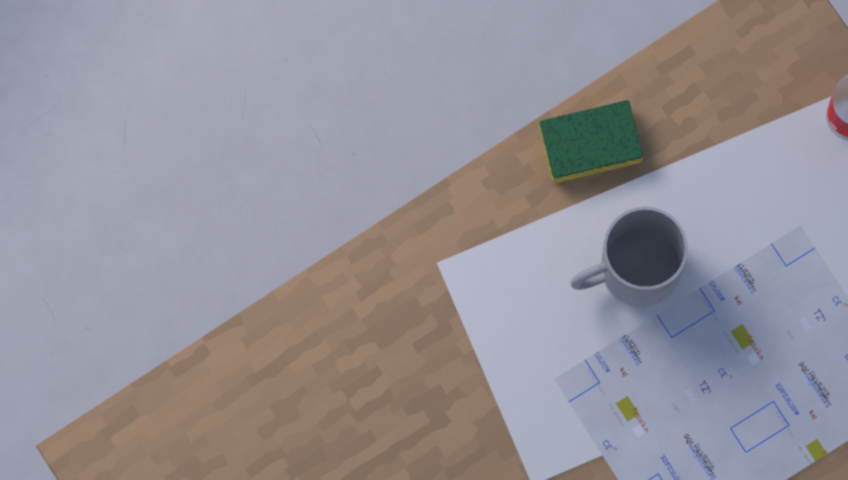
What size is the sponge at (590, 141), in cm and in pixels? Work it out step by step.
True size: about 9.6 cm
Edge pixels: (545, 152), (636, 130)
Size in the image = sqrt((636 - 545)^2 + (152 - 130)^2) = 94 px
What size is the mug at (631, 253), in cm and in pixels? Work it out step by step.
True size: about 8.6 cm
Edge pixels: (603, 245), (683, 268)
Size in the image = sqrt((683 - 603)^2 + (268 - 245)^2) = 83 px
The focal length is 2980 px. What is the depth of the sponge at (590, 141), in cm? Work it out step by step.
Depth = focal length * true size / size in the image = 2980 * 9.6 / 94 = 304.3 cm
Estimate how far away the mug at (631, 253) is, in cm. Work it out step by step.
Depth = focal length * true size / size in the image = 2980 * 8.6 / 83 = 308.8 cm
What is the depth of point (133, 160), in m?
3.762
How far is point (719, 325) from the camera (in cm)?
302.2
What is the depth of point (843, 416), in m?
3.000
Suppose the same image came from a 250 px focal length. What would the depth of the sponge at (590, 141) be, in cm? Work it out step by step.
Depth = focal length * true size / size in the image = 250 * 9.6 / 94 = 25.5 cm
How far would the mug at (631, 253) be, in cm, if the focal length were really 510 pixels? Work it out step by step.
Depth = focal length * true size / size in the image = 510 * 8.6 / 83 = 52.8 cm
